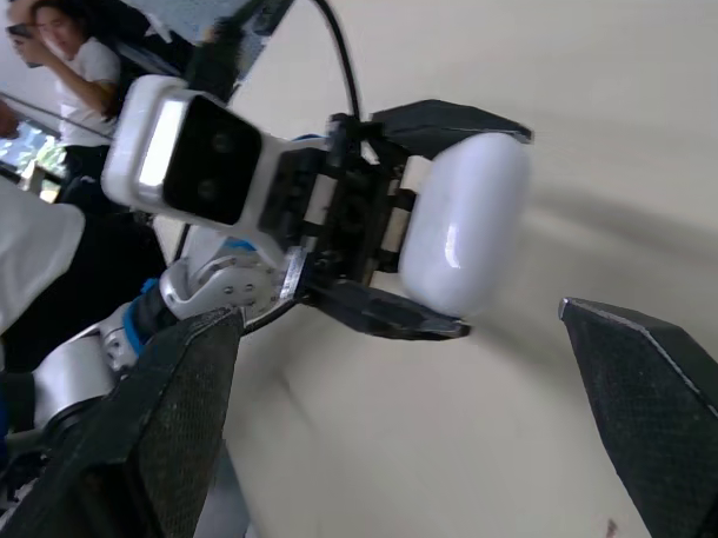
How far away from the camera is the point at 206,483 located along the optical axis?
79mm

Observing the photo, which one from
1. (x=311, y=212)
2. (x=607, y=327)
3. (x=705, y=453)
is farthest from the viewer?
(x=311, y=212)

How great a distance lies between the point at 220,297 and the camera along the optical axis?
30.4cm

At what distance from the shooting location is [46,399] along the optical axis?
12.73 inches

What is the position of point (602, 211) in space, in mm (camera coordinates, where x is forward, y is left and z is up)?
(221, -119, 28)

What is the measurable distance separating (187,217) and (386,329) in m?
0.084

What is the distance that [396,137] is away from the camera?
0.565ft

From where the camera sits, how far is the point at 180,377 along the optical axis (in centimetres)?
7.0

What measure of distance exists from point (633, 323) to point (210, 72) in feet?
0.543

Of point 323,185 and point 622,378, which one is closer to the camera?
point 622,378

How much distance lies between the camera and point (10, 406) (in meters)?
0.317

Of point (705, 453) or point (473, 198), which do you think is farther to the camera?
point (473, 198)

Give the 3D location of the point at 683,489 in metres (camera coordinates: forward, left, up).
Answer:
(0.063, -0.046, -0.031)

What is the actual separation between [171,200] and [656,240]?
0.199 meters

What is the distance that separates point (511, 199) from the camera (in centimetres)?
11.9

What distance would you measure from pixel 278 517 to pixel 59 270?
71.3 centimetres

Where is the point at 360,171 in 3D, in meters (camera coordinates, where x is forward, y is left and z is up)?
(0.199, -0.001, 0.042)

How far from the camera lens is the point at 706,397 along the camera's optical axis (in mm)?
60

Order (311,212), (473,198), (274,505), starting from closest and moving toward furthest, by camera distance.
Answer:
(473,198) < (311,212) < (274,505)

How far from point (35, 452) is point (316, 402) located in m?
0.199

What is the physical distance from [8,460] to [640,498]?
379 millimetres

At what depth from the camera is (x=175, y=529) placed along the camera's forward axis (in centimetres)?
6.6

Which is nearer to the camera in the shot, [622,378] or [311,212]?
[622,378]
